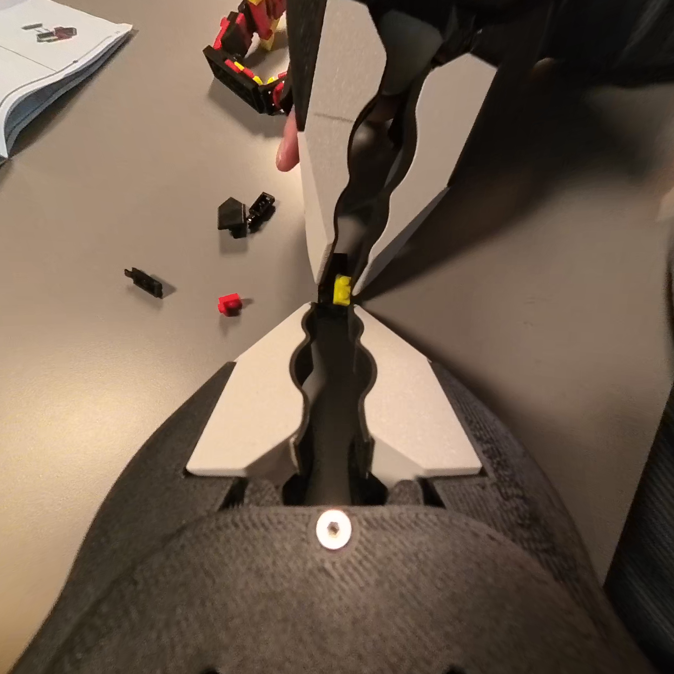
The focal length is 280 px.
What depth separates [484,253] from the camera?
16.9cm

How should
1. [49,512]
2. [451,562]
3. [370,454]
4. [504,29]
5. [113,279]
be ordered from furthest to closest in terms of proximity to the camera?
[113,279] > [49,512] > [504,29] > [370,454] > [451,562]

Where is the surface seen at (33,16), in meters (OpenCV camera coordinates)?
(-0.216, -0.228, 0.201)

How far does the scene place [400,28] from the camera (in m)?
0.115

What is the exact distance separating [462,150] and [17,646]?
26.4cm

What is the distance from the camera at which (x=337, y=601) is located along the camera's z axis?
0.138 ft

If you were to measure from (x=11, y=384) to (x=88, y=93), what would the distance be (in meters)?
0.195

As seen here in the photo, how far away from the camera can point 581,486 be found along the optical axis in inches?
5.31

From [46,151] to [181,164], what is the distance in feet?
0.272

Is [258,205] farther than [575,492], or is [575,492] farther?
[258,205]

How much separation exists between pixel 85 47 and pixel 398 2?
0.232 metres

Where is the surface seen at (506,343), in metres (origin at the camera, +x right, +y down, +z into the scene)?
(0.092, 0.004, 0.154)

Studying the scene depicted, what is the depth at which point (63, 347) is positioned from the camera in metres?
0.143

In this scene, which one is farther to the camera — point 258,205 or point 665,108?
point 665,108

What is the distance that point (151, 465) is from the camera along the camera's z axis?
6.4cm

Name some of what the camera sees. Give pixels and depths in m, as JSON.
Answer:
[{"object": "partly built red-black-yellow model", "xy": [246, 73], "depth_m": 0.179}, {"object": "yellow brick", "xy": [342, 290], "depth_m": 0.145}, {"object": "black slope", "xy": [230, 218], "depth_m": 0.159}, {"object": "red brick", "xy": [229, 305], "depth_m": 0.147}, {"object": "grey table", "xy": [109, 175], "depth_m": 0.173}, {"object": "black plate", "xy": [337, 270], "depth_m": 0.157}]

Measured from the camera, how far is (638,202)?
0.605ft

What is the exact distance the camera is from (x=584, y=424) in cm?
14.3
